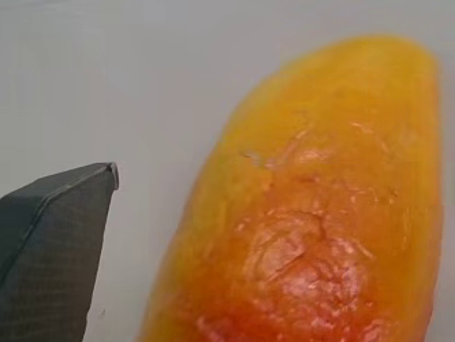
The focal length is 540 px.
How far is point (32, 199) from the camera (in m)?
0.073
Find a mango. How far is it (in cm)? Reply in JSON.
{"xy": [287, 316], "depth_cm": 8.9}
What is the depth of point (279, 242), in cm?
9.5
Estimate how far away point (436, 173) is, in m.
0.122
